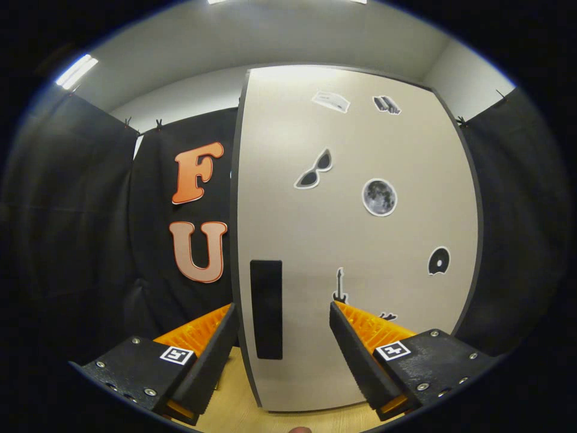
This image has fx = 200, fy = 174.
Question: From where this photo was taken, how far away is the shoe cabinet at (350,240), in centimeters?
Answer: 19.6 centimeters

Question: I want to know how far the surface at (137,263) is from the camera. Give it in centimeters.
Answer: 74.0 centimeters

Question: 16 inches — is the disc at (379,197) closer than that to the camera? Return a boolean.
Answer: True

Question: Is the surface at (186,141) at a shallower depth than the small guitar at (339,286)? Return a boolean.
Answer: False

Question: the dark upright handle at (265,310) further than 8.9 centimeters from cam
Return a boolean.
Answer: True

